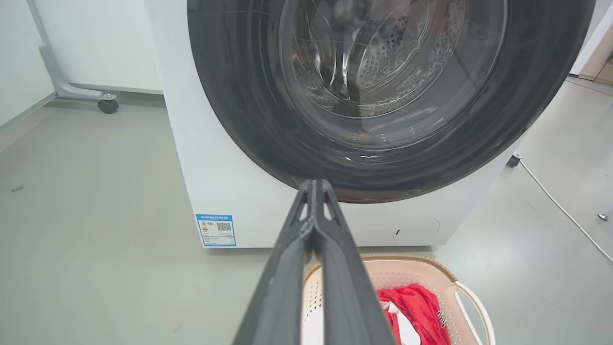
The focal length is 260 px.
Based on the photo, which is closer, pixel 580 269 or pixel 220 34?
pixel 220 34

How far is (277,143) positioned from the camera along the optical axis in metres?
0.41

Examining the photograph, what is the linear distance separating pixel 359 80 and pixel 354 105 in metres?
0.04

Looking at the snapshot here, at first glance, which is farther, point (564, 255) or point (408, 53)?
point (564, 255)

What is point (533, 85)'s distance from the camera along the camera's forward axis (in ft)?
1.15

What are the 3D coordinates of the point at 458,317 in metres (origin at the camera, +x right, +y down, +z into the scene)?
(0.249, 0.238, 0.400)

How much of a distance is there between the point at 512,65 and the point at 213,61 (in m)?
0.40

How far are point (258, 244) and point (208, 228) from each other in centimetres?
11.8

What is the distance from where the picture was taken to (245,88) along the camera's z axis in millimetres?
345

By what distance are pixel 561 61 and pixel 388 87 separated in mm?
231

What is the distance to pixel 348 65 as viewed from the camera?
39.1 cm

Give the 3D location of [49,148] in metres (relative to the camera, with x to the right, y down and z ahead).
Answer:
(-0.734, -0.070, 0.717)

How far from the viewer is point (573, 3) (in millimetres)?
282

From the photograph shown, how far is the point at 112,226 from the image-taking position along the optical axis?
582 millimetres

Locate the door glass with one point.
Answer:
(391, 58)

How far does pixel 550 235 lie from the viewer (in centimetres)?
85.6

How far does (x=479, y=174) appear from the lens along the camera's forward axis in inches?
19.80

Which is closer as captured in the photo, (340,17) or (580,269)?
(340,17)
